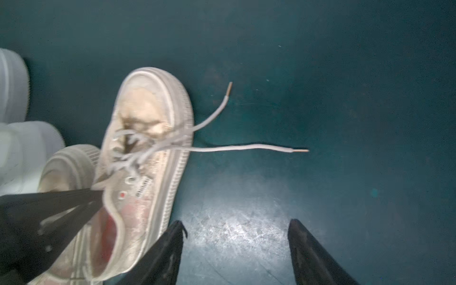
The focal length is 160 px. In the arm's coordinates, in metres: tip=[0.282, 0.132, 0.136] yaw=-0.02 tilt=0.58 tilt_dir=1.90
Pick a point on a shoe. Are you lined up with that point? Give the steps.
Shoe: at (146, 147)
Spot straight below the gripper: (249, 188)
Error right in the picture ≈ -0.121 m
Error up in the picture ≈ 0.050 m
Picture right, in the arm's axes = (cos(yaw), sin(yaw)) = (cos(-0.02), sin(-0.02)) = (1.000, -0.020)
Picture up, in the arm's axes = (-sin(yaw), cos(yaw)) = (0.020, 1.000)
Move = error right × picture right + error up × picture up = -0.121 × (1.000, -0.020) + 0.050 × (0.020, 1.000) = (-0.120, 0.052) m
Target = tip + move = (0.282, 0.132) + (-0.120, 0.052) = (0.162, 0.184) m
Length of the move = √((-0.120)² + 0.052²) = 0.131 m
Lined up (within 0.02 m)? 0.131 ≥ 0.02, so no
